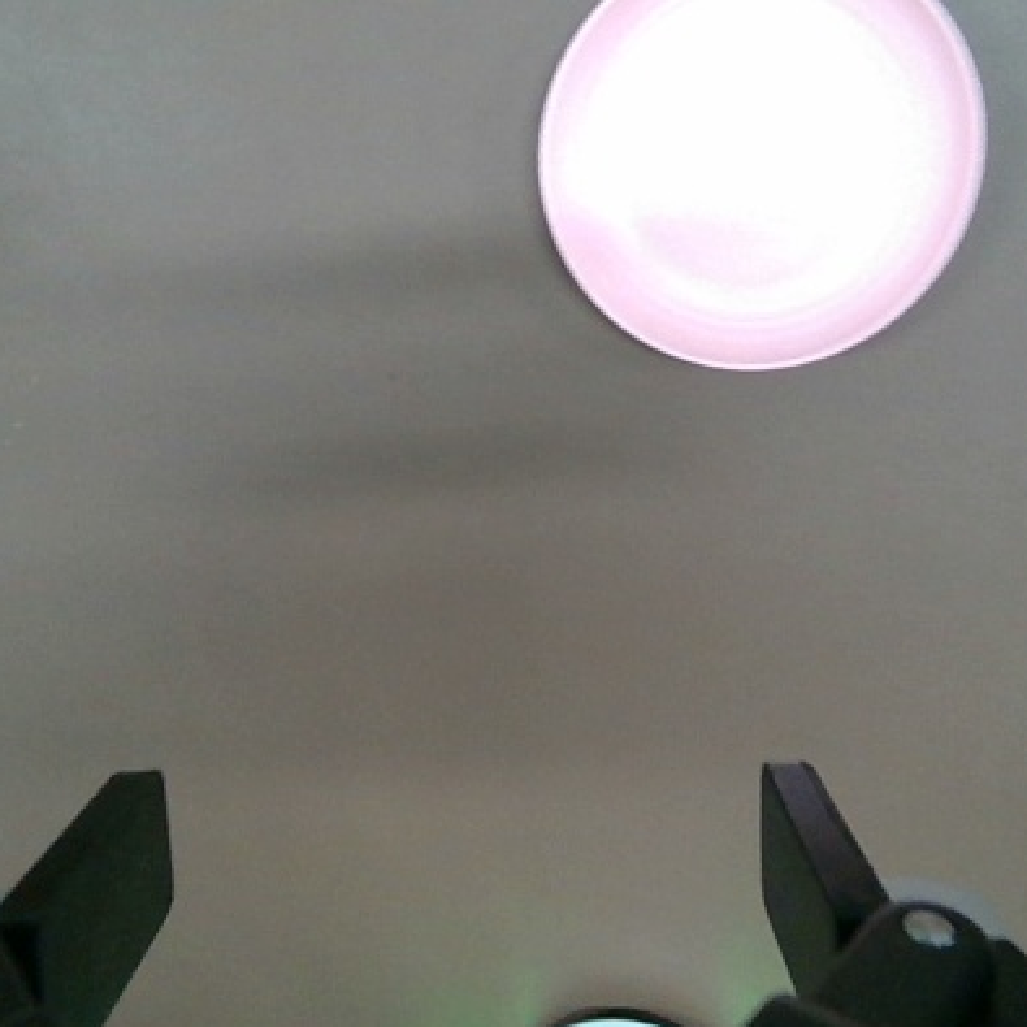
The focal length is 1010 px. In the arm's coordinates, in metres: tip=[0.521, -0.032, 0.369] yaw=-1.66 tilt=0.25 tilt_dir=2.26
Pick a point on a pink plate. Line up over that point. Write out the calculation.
Pink plate: pixel (765, 146)
Spot straight below the gripper: (628, 337)
Gap right in the image ≈ 0.061 m
Gap up in the image ≈ 0.090 m
Image right, in the arm's axes = (cos(yaw), sin(yaw)) = (cos(-1.66), sin(-1.66)) = (-0.089, -0.996)
Image up, in the arm's axes = (-sin(yaw), cos(yaw)) = (0.996, -0.089)
Move = gap right · image right + gap up · image up = 0.061 · (-0.089, -0.996) + 0.090 · (0.996, -0.089) = (0.084, -0.069) m
Goal = tip + move = (0.521, -0.032) + (0.084, -0.069) = (0.605, -0.101) m
Distance to move = √(0.084² + (-0.069)²) = 0.109 m
Lined up before moving (within 0.02 m)? 0.109 ≥ 0.02, so no
